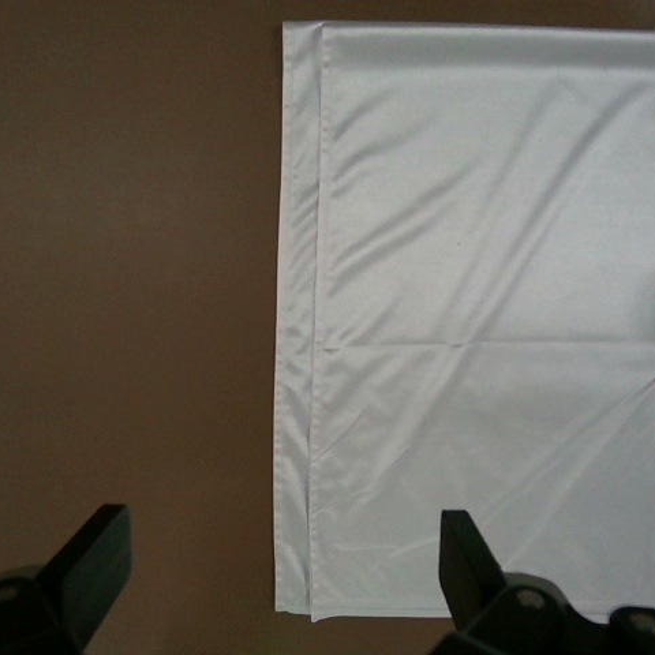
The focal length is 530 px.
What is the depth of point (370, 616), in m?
0.663
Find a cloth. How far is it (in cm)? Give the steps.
Location: (511, 198)
Edge pixels: (512, 569), (518, 28)
Apparent span = sqrt((518 - 512)^2 + (569 - 28)^2) = 541 px
Actual span ≈ 62.8 cm
Depth = focal length * actual span / apparent span = 530 * 62.8 / 541 = 61.5 cm
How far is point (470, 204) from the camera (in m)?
0.589
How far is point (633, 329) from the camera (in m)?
0.616
